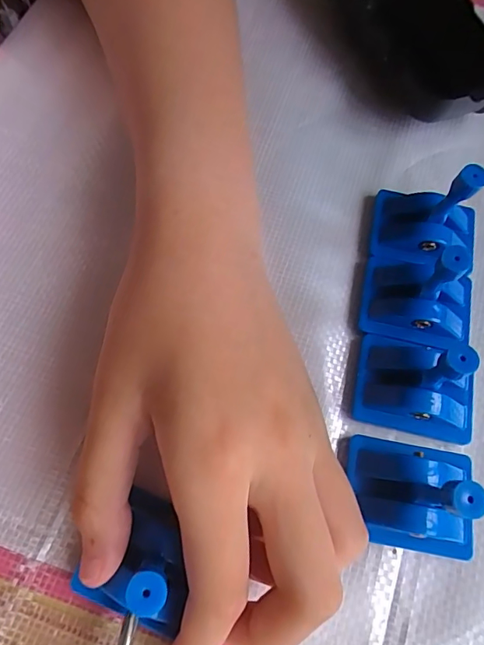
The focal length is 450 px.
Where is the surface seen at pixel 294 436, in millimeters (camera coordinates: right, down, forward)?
(15, 32, 132)

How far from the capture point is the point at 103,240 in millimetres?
192

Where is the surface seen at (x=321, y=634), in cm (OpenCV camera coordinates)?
(2.6, 10.0, 15.1)

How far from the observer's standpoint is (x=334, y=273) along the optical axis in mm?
193

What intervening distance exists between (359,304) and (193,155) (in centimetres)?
8.8

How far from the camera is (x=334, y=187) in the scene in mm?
207

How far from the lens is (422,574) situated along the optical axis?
6.19 inches

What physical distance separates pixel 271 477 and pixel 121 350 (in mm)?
58

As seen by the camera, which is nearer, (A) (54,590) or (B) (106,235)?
(A) (54,590)

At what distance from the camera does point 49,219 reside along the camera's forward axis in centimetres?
19.8

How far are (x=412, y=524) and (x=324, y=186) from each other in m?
0.141

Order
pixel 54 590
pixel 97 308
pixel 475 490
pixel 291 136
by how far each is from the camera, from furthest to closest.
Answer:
pixel 291 136, pixel 97 308, pixel 54 590, pixel 475 490

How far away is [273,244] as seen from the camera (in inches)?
7.60

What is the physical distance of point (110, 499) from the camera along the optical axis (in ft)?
0.450

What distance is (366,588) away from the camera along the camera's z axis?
155 mm

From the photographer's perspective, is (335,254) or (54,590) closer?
(54,590)

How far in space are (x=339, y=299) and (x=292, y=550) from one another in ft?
0.328

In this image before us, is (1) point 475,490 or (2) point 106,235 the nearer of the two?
(1) point 475,490

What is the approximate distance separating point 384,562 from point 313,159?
16.7 cm

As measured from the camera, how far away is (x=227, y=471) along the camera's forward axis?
0.119 metres

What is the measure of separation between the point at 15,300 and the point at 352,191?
6.03 inches

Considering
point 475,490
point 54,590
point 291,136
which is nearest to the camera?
point 475,490

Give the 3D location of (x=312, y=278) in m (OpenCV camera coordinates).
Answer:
(0.030, -0.019, 0.190)
